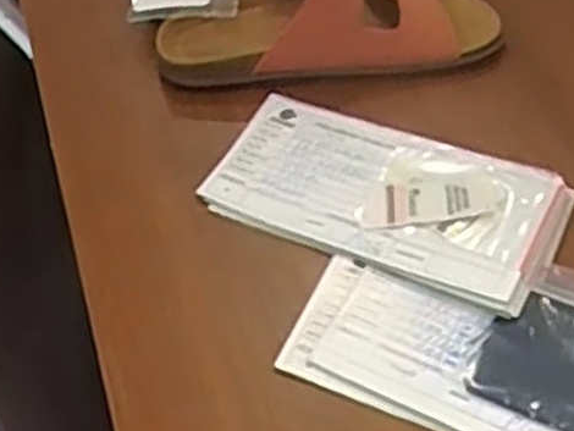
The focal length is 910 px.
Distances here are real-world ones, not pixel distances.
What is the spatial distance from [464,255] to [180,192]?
191 mm

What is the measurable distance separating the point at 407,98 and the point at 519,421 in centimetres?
28.2

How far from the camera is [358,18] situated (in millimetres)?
657

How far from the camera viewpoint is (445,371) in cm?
50.2

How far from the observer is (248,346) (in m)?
0.518

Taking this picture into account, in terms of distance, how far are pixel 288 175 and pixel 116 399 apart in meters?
0.186

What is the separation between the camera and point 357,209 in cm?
57.6

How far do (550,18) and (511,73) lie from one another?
63 millimetres

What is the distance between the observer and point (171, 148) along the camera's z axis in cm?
63.1

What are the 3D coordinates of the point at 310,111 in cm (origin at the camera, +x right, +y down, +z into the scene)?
(1.7, -7.4, 64.6)

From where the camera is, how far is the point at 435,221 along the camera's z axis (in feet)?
1.837

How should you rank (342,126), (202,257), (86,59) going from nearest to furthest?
(202,257) → (342,126) → (86,59)

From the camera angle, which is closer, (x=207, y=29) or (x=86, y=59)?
(x=207, y=29)

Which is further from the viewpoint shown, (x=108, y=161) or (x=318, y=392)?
(x=108, y=161)

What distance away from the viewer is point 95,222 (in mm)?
619

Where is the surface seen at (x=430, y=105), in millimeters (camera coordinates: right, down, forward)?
(108, -83, 681)

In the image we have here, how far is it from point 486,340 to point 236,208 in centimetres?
18.0

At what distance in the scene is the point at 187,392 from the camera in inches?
19.82

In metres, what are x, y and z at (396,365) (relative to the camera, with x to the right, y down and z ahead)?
(0.061, 0.083, 0.508)

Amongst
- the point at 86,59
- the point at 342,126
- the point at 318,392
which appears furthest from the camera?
the point at 86,59

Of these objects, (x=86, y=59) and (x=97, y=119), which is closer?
(x=97, y=119)

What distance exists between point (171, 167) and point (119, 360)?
143 mm

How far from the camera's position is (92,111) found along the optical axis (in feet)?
2.372
